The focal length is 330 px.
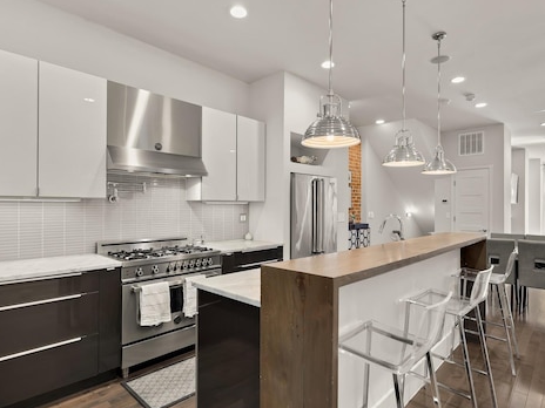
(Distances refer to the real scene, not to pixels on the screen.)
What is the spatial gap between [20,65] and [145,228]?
1587mm

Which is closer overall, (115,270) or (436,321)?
(436,321)

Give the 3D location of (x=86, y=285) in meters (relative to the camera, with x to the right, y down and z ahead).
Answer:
(-1.31, 0.58, 2.40)

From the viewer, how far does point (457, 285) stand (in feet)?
7.99

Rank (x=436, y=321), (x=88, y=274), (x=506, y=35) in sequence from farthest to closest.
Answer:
(x=506, y=35) → (x=88, y=274) → (x=436, y=321)

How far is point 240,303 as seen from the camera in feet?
5.37

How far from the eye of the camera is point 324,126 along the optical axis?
188cm

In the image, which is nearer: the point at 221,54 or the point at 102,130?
the point at 102,130

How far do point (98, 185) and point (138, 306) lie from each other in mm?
1012

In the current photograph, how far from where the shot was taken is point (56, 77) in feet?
8.29

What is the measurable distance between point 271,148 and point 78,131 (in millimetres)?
1979

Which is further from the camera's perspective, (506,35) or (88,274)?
(506,35)

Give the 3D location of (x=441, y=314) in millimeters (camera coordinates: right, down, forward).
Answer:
(801, 527, 1540)

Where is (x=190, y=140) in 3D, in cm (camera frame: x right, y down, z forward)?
(-80, -63, 332)

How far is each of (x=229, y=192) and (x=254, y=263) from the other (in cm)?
81

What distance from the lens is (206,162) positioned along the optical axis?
11.3ft

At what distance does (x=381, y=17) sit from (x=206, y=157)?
2024mm

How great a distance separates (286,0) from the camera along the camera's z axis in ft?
8.28

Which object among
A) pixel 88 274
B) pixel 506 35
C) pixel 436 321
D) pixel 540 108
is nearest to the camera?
pixel 436 321

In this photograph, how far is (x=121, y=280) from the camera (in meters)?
2.58

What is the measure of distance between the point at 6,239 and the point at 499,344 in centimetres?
441

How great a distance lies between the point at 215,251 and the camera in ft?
10.3

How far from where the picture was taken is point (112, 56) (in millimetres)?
3103
